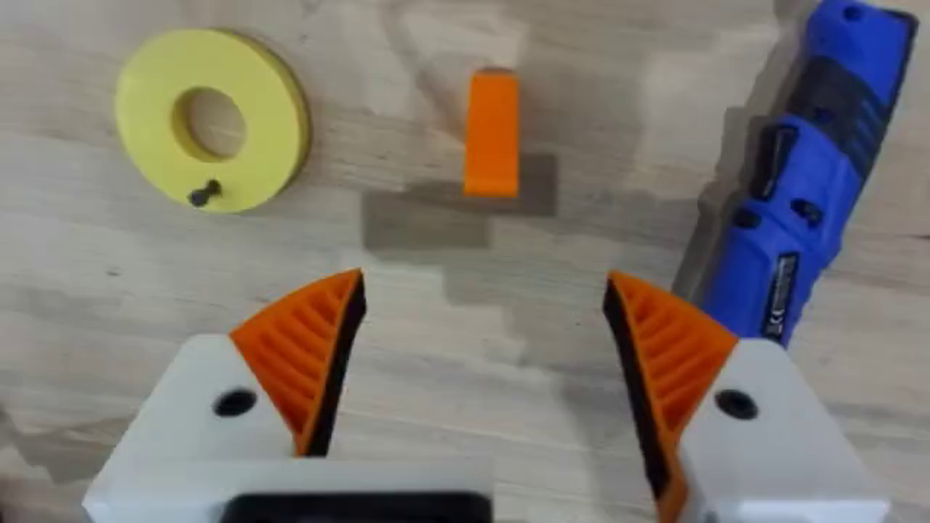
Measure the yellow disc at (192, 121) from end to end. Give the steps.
Physical size ≈ 9.1 cm
Opposite edges: (118, 121), (307, 121)
Apparent size = 307 − 118 = 189 px
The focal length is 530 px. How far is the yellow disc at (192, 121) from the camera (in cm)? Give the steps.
Distance = focal length × physical size / apparent size = 530 × 9.1 / 189 = 25.5 cm
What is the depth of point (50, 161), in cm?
28.0
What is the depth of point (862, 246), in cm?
29.0
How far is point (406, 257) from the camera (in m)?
0.297
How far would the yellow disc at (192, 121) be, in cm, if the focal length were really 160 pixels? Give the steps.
Distance = focal length × physical size / apparent size = 160 × 9.1 / 189 = 7.7 cm
